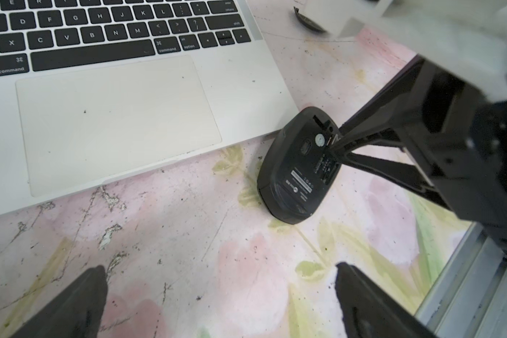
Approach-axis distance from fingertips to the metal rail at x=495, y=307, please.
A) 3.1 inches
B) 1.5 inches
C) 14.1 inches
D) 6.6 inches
A

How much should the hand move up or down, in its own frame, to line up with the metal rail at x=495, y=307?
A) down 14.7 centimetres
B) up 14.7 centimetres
A

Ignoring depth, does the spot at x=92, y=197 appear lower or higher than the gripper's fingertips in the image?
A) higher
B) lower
A

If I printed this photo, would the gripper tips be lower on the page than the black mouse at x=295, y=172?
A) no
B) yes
B

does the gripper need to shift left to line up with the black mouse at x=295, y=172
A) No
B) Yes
A

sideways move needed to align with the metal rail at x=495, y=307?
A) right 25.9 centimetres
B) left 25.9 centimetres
A

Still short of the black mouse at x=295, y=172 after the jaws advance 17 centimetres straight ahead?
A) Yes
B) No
B

